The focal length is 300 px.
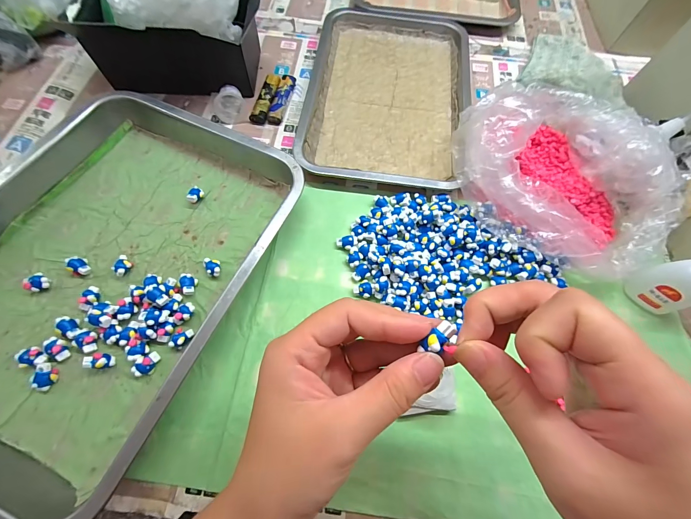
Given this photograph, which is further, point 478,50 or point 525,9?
point 525,9

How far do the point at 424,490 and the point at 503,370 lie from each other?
6.76 inches

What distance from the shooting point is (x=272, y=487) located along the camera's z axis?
128 millimetres

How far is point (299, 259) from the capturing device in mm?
316

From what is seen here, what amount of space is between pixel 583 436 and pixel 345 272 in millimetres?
223

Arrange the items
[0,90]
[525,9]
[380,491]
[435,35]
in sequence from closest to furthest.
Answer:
[380,491] → [0,90] → [435,35] → [525,9]

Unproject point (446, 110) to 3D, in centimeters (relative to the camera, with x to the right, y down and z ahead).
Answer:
(13.6, -20.1, 41.0)

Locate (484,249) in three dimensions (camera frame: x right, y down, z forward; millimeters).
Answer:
(146, -10, 318)

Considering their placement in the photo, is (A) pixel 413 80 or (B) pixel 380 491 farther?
(A) pixel 413 80

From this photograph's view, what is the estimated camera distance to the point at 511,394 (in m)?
0.128

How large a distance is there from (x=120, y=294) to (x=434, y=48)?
0.527 metres

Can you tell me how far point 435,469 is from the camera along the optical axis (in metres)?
0.245

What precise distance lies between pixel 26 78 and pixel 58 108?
0.217ft

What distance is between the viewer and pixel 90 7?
1.142 ft

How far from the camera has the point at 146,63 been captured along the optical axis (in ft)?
1.192

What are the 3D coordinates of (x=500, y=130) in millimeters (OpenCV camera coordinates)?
(144, -119, 281)

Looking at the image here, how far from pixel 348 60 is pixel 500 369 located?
0.460 metres

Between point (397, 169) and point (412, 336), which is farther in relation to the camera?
point (397, 169)

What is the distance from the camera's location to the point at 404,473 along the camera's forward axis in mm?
243

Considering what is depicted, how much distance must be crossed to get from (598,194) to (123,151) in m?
0.540

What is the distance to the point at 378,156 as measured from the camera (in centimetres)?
37.4

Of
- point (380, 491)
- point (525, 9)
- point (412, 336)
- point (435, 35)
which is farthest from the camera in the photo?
point (525, 9)

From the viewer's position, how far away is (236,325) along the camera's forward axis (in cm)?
28.5
